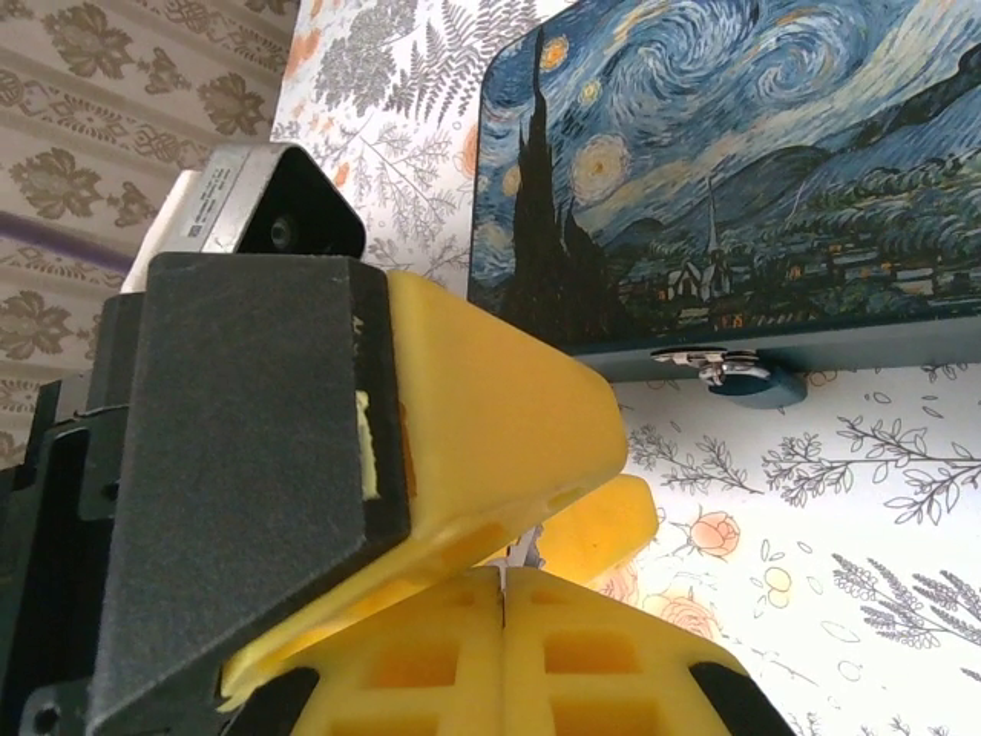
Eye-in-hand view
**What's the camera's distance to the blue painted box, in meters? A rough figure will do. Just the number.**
0.15

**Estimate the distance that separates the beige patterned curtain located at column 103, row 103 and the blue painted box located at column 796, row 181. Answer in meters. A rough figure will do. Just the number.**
0.68

